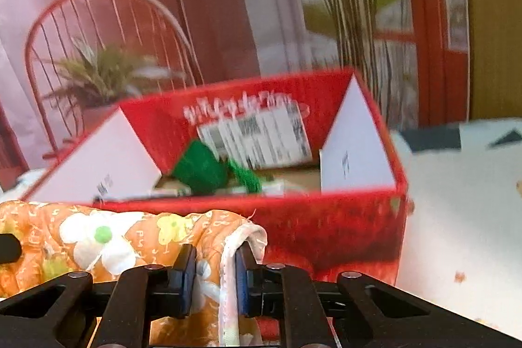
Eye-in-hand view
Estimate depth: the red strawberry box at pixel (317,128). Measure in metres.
0.402 metres.

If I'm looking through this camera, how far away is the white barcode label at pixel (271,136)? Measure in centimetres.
42.1 centimetres.

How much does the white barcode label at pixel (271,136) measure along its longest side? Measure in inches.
4.7 inches.

